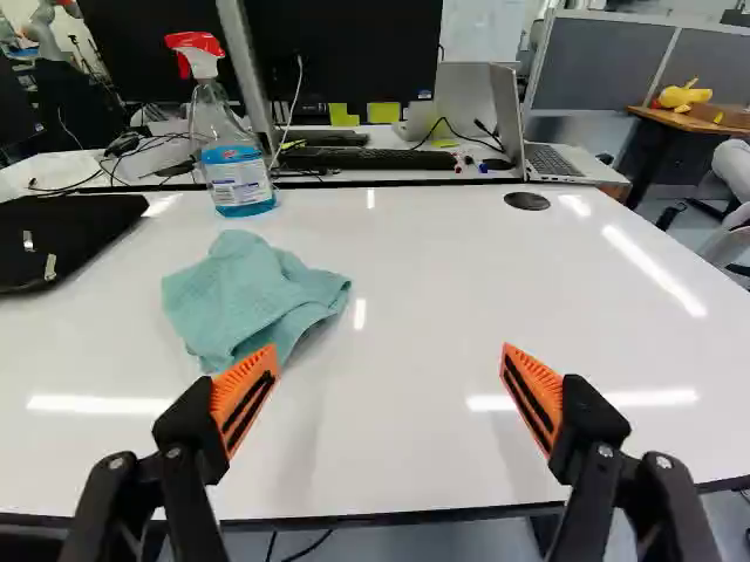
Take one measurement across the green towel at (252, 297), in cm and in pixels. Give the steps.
Real span ≈ 15.8 cm
Edges: (188, 348), (299, 261)
Span in the image = √((299 − 188)² + (348 − 261)²) = 141 px
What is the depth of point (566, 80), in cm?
155.1
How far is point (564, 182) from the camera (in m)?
0.649
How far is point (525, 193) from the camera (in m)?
0.607
